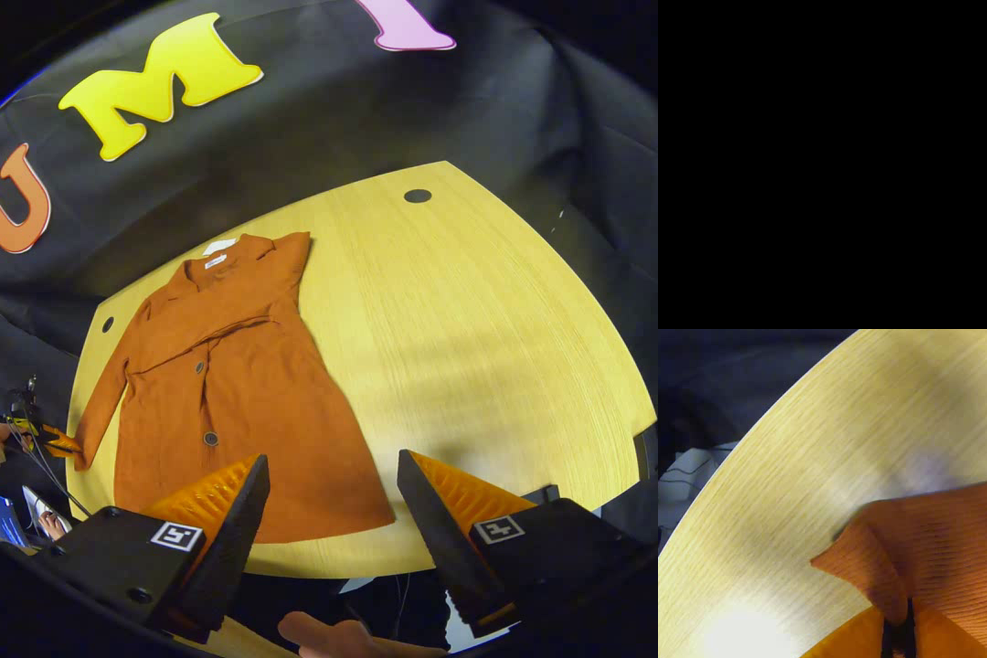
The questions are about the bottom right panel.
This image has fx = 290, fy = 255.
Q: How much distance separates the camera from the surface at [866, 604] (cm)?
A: 13.8 centimetres
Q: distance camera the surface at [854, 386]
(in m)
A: 0.128 metres
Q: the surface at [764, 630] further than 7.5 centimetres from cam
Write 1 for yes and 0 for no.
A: 1
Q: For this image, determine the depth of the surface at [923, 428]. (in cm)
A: 12.2 centimetres
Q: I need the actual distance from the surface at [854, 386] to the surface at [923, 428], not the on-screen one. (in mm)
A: 40 millimetres
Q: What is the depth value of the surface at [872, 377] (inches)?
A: 4.9 inches
